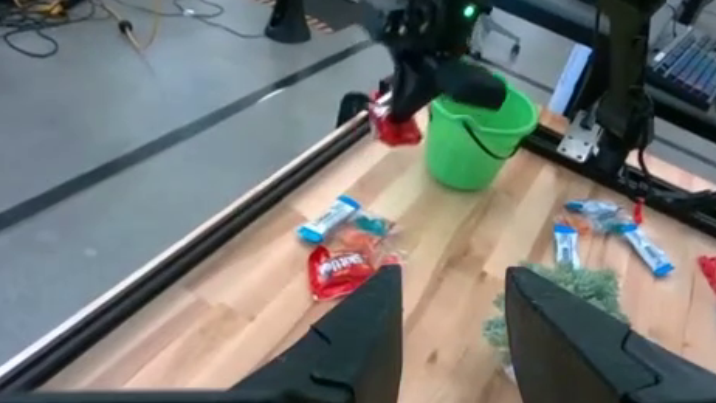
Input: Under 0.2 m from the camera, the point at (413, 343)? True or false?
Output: False
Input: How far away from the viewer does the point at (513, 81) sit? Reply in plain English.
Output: I'd say 3.01 m.
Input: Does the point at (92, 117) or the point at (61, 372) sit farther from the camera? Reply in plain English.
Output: The point at (92, 117) is farther.
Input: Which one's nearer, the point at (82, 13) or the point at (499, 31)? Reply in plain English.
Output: The point at (82, 13), by the look of it.
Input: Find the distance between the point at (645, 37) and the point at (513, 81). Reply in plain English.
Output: Best guess: 2.54 m.
